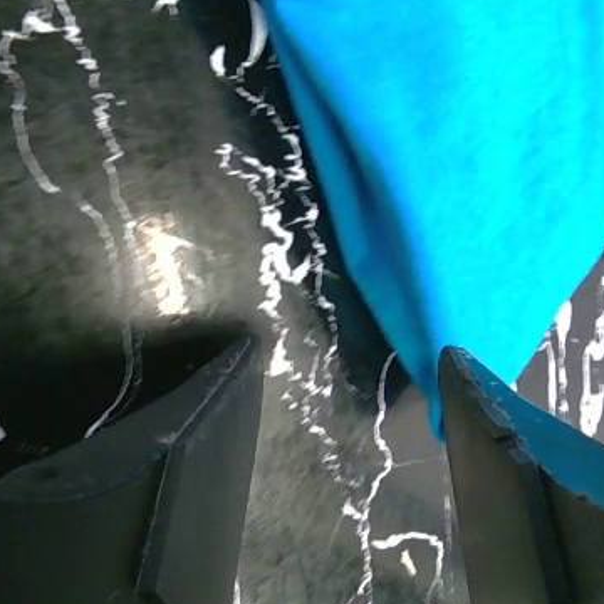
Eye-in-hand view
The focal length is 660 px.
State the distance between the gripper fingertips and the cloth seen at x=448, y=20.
9.1cm
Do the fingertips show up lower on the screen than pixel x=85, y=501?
no
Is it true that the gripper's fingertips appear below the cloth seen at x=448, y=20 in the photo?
yes
